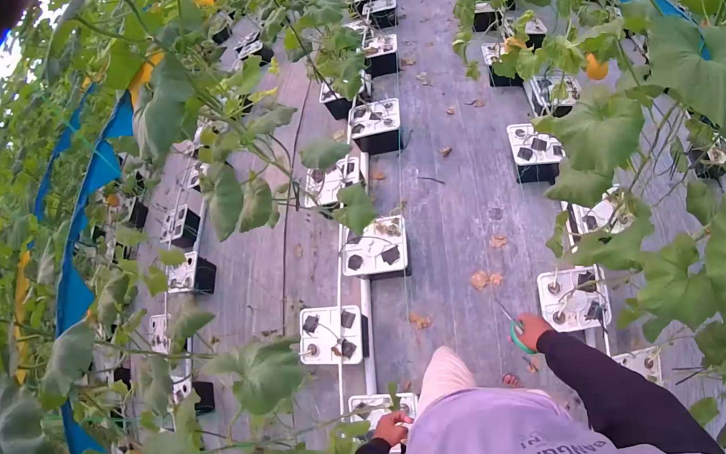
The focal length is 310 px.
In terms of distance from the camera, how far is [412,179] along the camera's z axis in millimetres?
1777

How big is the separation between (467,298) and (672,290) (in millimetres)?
1111

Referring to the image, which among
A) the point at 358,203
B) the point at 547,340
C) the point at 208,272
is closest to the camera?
the point at 547,340

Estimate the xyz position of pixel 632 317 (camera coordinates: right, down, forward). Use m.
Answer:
(0.858, 0.269, 0.702)

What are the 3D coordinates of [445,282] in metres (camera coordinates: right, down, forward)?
(0.401, 0.271, 1.472)

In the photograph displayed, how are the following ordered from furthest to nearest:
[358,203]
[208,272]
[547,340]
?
[208,272] → [358,203] → [547,340]

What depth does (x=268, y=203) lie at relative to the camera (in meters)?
0.86

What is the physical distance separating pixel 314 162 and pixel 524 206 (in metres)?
1.12

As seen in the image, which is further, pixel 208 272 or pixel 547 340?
pixel 208 272

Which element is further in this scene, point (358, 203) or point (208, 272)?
point (208, 272)

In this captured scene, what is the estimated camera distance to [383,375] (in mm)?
1385

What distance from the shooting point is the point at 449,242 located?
5.095ft

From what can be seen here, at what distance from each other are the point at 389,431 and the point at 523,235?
1200mm

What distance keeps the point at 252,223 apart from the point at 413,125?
53.60 inches

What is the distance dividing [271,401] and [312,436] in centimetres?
67.3

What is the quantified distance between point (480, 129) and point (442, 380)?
154.6 centimetres

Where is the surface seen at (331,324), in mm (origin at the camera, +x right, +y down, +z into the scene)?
(-150, 428, 1360)

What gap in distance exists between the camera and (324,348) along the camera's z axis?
133.1 cm

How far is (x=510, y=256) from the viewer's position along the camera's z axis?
1405 mm

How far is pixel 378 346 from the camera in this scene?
1461 millimetres

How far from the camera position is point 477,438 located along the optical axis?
27.7 cm

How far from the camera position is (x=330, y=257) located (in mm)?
1746

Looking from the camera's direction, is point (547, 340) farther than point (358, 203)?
No
